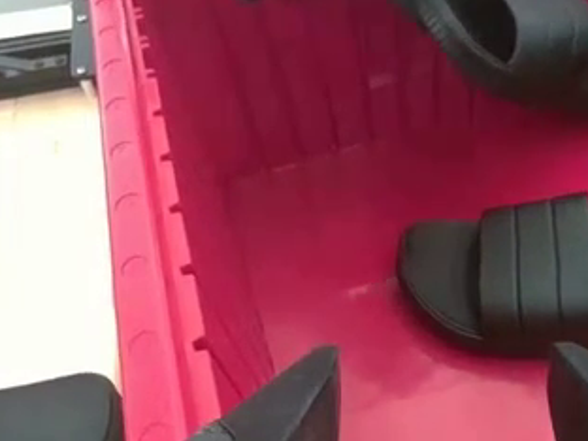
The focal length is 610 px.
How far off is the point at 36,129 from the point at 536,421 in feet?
1.708

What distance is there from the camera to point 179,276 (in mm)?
216

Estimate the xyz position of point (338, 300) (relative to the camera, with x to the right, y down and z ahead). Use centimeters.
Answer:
(3.2, 5.6, 42.5)

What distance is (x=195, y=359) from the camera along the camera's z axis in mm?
193

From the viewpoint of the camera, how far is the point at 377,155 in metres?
0.517

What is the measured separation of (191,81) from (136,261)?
10.02 inches

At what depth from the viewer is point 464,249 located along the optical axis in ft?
1.339

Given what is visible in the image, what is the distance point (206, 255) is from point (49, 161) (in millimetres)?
382

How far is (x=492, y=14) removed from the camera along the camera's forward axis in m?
0.409

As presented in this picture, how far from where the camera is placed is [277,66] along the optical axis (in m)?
0.463

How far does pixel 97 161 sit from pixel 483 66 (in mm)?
360

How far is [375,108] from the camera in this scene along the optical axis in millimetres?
507

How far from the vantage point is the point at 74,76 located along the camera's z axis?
2.137 feet

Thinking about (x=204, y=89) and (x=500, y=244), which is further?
(x=204, y=89)

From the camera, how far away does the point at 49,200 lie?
0.556 m

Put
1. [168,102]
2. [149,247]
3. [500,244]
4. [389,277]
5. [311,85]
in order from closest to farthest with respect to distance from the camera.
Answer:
[149,247] < [168,102] < [500,244] < [389,277] < [311,85]

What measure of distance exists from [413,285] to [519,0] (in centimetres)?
19.7

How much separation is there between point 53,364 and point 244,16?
267 mm

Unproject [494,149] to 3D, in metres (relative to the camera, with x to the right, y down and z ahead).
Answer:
(0.168, -0.059, 0.499)

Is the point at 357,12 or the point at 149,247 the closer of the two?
the point at 149,247

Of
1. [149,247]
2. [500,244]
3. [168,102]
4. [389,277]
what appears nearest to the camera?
[149,247]

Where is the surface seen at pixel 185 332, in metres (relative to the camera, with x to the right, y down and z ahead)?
(-0.033, 0.036, 0.201)

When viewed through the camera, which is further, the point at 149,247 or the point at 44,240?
the point at 44,240
